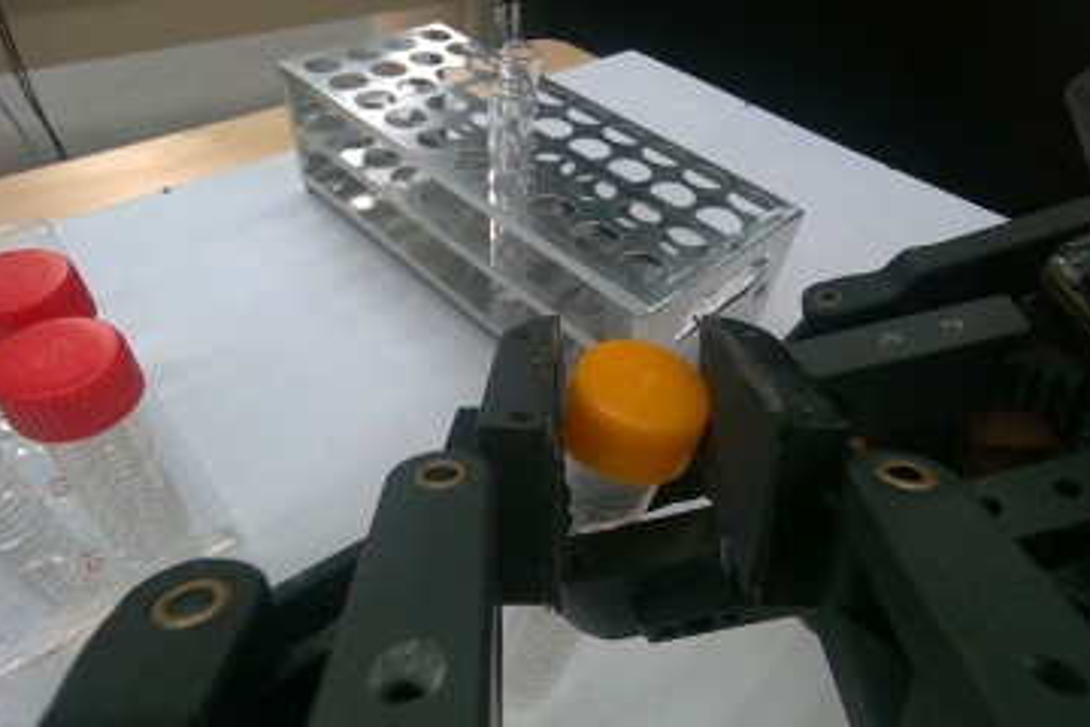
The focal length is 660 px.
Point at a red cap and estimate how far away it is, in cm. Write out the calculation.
Pixel: (62, 371)
Edge pixels: (37, 326), (91, 434)
Span in pixels = √((91 − 37)² + (434 − 326)²) = 121 px
True span ≈ 2.1 cm
Depth = focal length × true span ÷ span in pixels = 660 × 2.1 ÷ 121 = 11.5 cm
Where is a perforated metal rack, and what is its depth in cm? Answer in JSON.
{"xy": [655, 234], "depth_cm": 24.4}
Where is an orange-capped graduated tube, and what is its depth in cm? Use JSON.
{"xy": [637, 416], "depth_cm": 9.1}
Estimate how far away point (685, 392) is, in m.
0.10
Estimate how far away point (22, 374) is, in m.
0.11
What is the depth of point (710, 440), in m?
0.10
